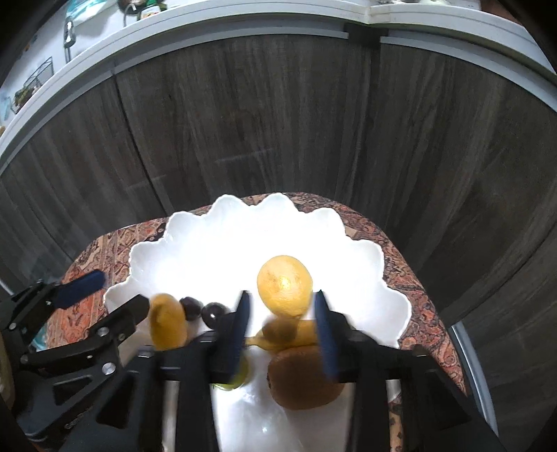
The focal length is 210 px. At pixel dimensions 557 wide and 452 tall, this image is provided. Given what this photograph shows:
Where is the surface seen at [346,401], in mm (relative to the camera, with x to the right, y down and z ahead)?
(54, 136, 136)

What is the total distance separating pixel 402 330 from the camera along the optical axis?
14.2 cm

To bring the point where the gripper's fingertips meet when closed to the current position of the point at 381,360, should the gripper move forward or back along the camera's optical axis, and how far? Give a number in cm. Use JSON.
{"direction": "back", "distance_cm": 6.6}

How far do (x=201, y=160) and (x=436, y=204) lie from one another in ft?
1.328

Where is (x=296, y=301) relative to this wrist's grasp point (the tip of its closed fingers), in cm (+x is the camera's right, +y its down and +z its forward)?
(1.2, 1.8, 5.2)

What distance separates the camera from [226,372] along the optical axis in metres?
0.062

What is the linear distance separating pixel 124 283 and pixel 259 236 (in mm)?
167

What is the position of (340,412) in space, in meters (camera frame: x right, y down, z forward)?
(0.048, 0.142, 0.128)

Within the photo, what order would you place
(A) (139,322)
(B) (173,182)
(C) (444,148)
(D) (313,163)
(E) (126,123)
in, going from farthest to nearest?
1. (D) (313,163)
2. (B) (173,182)
3. (E) (126,123)
4. (C) (444,148)
5. (A) (139,322)

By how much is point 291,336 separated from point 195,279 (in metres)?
0.132

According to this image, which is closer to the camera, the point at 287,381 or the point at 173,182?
the point at 287,381

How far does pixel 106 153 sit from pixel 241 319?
41.4 centimetres

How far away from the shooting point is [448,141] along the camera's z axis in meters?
0.192

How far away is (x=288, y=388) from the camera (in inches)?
5.17

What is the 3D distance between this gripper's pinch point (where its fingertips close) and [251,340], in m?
0.091

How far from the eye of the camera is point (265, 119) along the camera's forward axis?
338 millimetres

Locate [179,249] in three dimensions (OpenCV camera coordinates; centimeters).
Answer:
(-12.0, 1.2, 23.2)

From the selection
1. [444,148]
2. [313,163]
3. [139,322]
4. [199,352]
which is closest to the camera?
[199,352]

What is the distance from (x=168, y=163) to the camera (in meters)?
0.346

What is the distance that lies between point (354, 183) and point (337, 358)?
481 millimetres

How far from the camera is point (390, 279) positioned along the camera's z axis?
0.748ft

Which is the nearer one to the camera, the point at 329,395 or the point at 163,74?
the point at 329,395

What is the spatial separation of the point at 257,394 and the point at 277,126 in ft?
1.314

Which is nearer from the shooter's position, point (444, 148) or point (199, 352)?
point (199, 352)

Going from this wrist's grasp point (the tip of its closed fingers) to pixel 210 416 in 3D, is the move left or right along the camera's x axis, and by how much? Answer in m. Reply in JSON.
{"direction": "left", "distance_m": 0.020}

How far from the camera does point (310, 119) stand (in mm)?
355

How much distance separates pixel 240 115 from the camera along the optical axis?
320 millimetres
